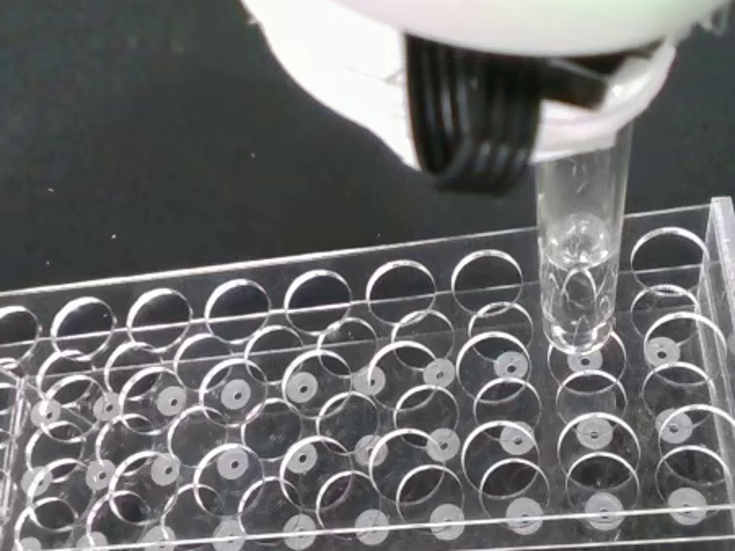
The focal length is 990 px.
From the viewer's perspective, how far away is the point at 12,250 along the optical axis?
39.5 cm

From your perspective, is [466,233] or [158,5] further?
[158,5]

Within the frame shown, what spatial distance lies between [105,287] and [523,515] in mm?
176

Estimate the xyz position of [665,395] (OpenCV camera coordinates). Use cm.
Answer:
(9.2, 3.7, 30.9)

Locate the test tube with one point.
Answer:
(582, 251)

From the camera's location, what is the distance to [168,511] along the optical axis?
1.081 ft

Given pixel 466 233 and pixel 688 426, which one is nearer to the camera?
pixel 688 426

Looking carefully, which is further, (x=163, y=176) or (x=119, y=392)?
(x=163, y=176)

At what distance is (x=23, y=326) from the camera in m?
0.369

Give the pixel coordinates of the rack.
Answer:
(326, 429)

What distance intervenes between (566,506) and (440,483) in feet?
0.128

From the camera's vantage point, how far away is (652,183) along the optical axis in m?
0.347

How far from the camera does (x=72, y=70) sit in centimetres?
43.1

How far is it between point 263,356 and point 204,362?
2.2 cm

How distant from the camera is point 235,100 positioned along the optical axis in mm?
404

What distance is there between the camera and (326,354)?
1.119 ft

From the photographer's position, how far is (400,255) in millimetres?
349

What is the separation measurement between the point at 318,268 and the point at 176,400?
6.8 cm

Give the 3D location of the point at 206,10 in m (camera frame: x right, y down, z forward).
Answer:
(-0.069, -0.114, 0.429)
